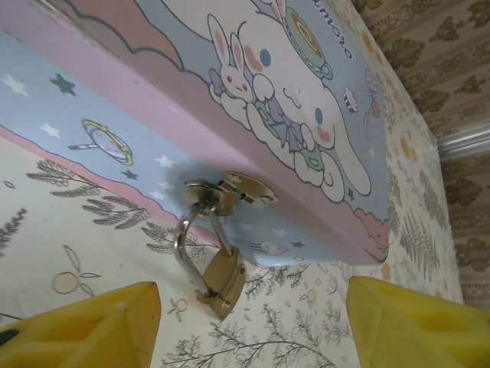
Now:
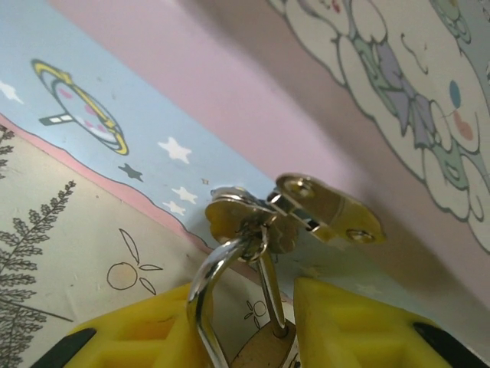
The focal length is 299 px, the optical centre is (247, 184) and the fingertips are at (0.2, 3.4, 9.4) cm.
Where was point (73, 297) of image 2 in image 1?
[24, 300]
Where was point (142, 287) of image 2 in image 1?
[82, 290]
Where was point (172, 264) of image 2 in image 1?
[109, 271]
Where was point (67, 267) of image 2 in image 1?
[19, 277]
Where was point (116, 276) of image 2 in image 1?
[60, 283]
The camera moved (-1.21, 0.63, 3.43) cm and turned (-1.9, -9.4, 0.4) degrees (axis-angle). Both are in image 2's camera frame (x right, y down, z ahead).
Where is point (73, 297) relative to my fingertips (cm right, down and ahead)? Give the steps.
Same point in image 1: (24, 300)
Lens distortion: small, but the point shifts too little to triangulate reliably
Depth ≈ 7.9 cm
Right of the camera = (x - centre x) × depth / focal length = (73 - 247) × 7.9 / 299 = -4.6 cm
Down from the camera = (y - centre y) × depth / focal length = (297 - 184) × 7.9 / 299 = 3.0 cm
Offset = (right, down, depth) - fingertips = (-4.6, 3.0, 7.9) - (0.2, 3.4, 9.4) = (-4.8, -0.4, -1.5) cm
Between the fingers? maybe
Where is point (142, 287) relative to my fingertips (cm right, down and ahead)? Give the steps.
Same point in image 1: (82, 290)
Lens distortion: small
Corrected for the turn = (82, 290) rotated by (1.9, 9.4, -0.4) degrees = (143, 273)
Parallax in y = 273 - 287 = -14 px
Pixels from centre = 273 - 184 = 89 px
Depth = (focal length × move down - pixels from centre × move ahead) / parallax = (299 × 0.63 - 89 × 3.43) / (-14) = (188.37 - 305.27) / (-14) = -116.9 / (-14) = 8.3 cm
Right of the camera = (x - centre x) × depth / focal length = (142 - 247) × 8.3 / 299 = -2.9 cm
Down from the camera = (y - centre y) × depth / focal length = (287 - 184) × 8.3 / 299 = 2.9 cm
Offset = (right, down, depth) - fingertips = (-2.9, 2.9, 8.3) - (0.2, 3.4, 9.4) = (-3.1, -0.5, -1.1) cm
Between the fingers? maybe
